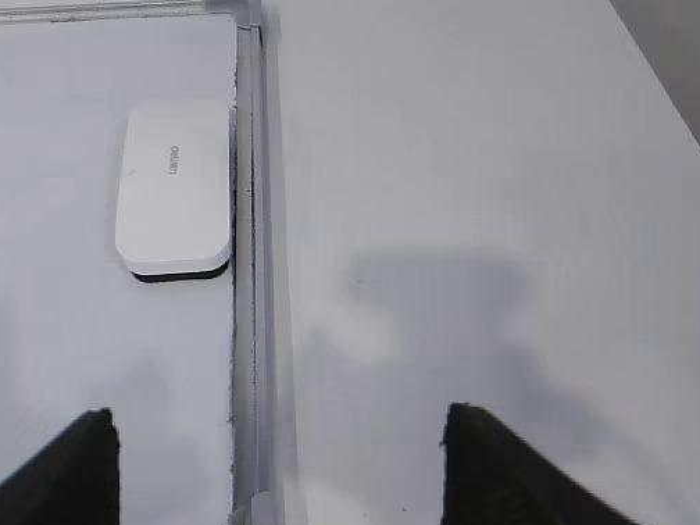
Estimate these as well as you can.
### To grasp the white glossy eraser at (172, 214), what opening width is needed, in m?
0.064

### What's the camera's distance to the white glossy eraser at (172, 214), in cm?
38.3

